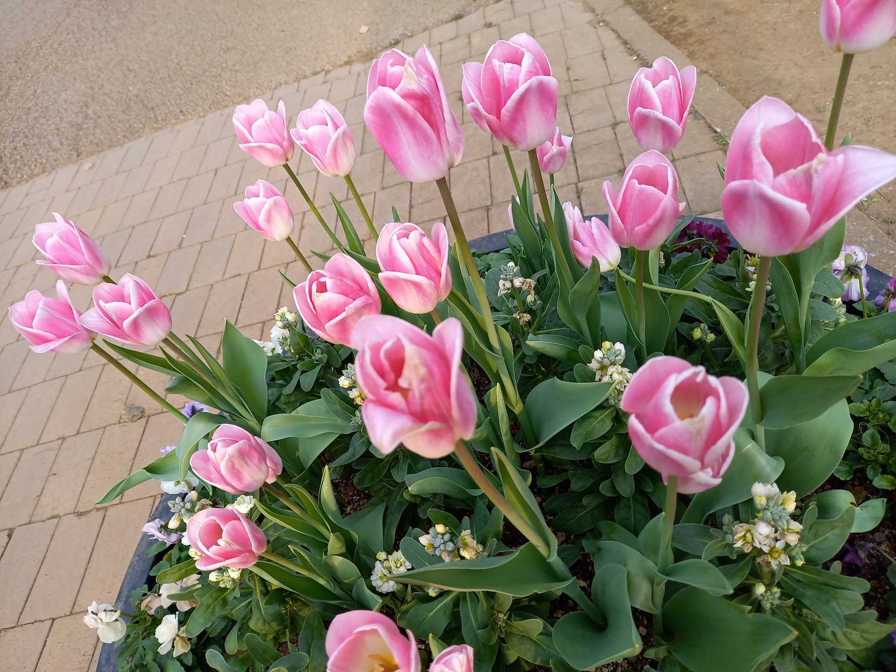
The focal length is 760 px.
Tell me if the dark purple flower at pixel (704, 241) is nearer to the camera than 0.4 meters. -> no
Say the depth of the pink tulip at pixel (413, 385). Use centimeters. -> 30.7 centimeters
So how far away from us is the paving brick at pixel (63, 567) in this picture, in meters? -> 1.096 meters
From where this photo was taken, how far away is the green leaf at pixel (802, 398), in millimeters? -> 415 millimeters
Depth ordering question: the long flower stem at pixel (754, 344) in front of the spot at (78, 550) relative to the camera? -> yes
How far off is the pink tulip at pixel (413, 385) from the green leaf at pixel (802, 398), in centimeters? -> 23.4 centimeters
